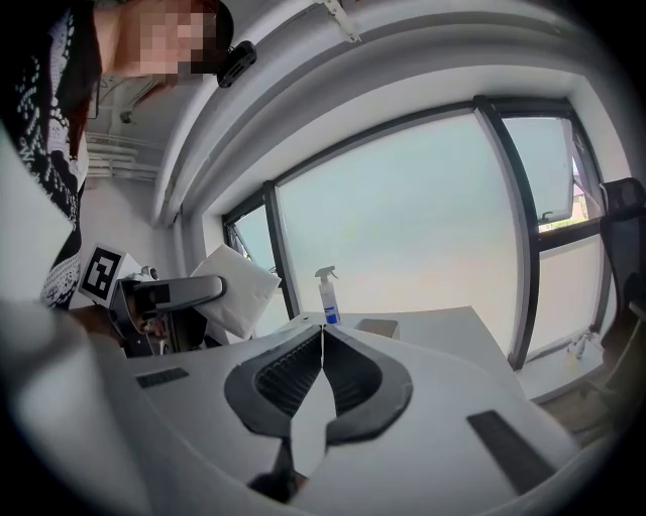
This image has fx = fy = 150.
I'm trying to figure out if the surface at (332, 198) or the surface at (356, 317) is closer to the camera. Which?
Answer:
The surface at (356, 317)
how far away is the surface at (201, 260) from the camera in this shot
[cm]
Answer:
155.2 cm
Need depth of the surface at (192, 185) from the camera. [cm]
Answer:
121.0 cm
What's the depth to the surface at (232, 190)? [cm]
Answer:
118.2 cm
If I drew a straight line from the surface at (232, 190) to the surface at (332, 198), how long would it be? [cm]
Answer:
89.8 cm
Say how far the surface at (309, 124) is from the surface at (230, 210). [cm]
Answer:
136.3 cm
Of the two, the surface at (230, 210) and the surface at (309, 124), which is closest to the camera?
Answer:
The surface at (309, 124)
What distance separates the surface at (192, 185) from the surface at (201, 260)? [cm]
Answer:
86.3 cm
